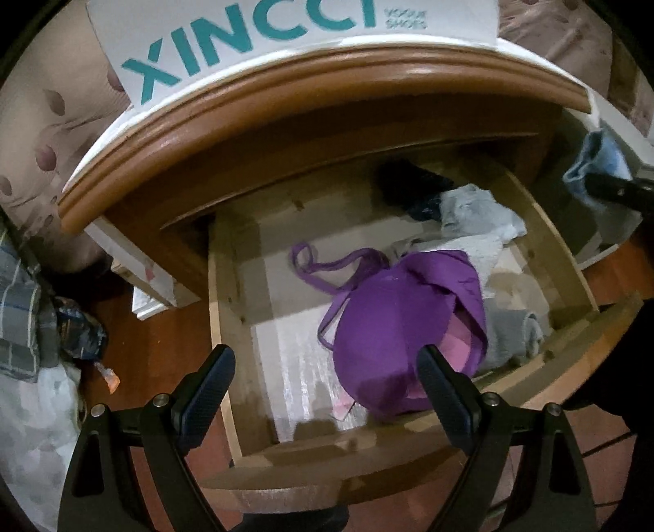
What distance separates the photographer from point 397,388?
14.4 cm

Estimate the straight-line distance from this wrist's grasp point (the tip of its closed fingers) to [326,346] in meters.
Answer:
0.119

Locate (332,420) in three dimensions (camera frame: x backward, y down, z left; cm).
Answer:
(-21.1, 13.3, -0.6)

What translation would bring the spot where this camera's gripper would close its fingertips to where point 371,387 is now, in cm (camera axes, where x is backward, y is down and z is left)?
(-2.5, 3.8, -3.1)

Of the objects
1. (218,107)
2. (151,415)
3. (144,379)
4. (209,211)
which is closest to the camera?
(151,415)

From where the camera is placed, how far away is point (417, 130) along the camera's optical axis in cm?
15.0

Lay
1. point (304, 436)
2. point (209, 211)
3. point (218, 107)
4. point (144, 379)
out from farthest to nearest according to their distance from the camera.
point (144, 379)
point (304, 436)
point (209, 211)
point (218, 107)

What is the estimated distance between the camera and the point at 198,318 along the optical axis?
586 millimetres

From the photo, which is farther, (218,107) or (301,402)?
(301,402)

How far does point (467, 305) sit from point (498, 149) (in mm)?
236

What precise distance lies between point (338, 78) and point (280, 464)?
225 millimetres

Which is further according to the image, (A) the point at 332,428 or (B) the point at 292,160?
(A) the point at 332,428

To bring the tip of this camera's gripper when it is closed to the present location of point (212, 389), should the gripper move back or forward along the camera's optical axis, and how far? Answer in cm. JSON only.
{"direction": "back", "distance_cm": 4.8}

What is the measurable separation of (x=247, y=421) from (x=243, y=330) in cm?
9.5

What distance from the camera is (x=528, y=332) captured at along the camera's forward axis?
0.463ft

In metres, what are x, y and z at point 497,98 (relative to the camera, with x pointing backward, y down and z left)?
(-0.123, -0.139, -0.133)

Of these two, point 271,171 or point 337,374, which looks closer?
point 271,171

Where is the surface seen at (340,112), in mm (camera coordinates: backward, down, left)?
(-127, -99, -9)

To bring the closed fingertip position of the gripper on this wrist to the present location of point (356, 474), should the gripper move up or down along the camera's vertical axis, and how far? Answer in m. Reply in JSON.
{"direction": "down", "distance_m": 0.067}

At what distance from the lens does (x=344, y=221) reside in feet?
1.018

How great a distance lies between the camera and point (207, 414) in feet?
0.245

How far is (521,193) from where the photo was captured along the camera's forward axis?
0.216 meters

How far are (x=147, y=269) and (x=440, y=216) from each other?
0.346 metres

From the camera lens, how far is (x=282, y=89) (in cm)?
8.9

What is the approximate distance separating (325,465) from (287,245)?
9.66 inches

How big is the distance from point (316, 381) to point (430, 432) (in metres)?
0.127

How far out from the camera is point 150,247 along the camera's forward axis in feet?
0.586
